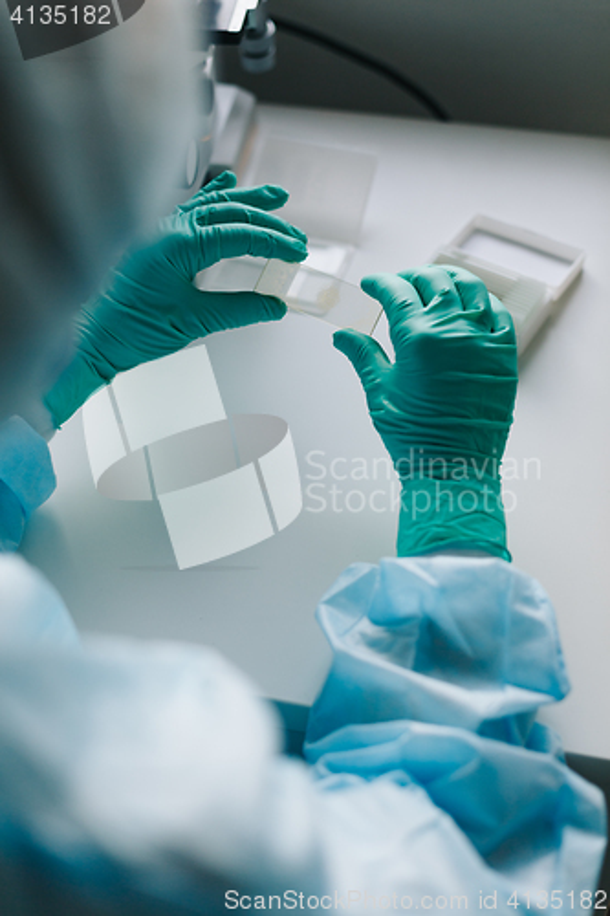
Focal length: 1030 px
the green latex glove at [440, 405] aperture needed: 0.086 m
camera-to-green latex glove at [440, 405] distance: 0.612 m
